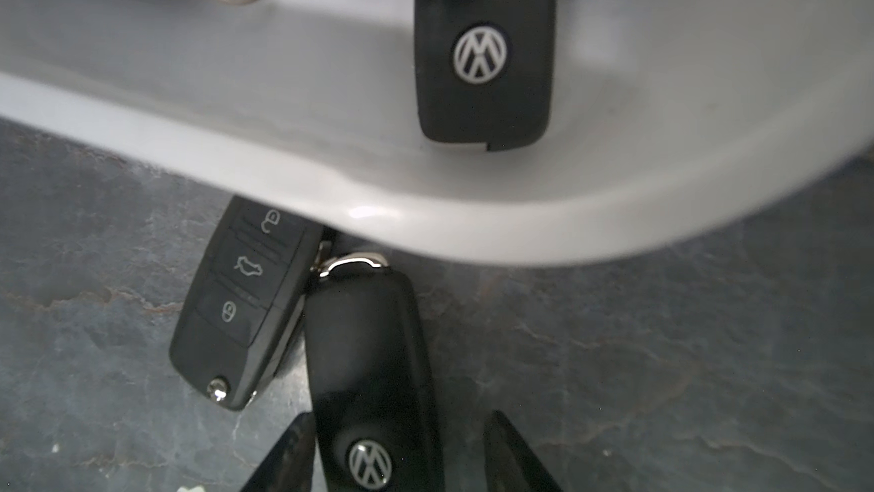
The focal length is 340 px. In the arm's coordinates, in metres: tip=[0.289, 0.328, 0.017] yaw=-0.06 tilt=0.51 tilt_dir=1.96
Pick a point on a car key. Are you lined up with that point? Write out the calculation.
Car key: at (373, 395)
Spot straight below the gripper: (403, 418)
Error right in the image ~ -0.007 m
Error up in the image ~ 0.009 m
Image right, in the arm's axes = (cos(yaw), sin(yaw)) = (cos(-0.06), sin(-0.06)) = (0.998, -0.060)
Image up, in the arm's axes = (-sin(yaw), cos(yaw)) = (0.060, 0.998)
Move = error right * image right + error up * image up = -0.007 * (0.998, -0.060) + 0.009 * (0.060, 0.998) = (-0.006, 0.009) m
Goal = tip + move = (0.289, 0.328) + (-0.006, 0.009) = (0.283, 0.337) m
Length of the move = sqrt((-0.006)**2 + 0.009**2) = 0.011 m
Lined up (within 0.02 m)? 0.011 < 0.02, so yes
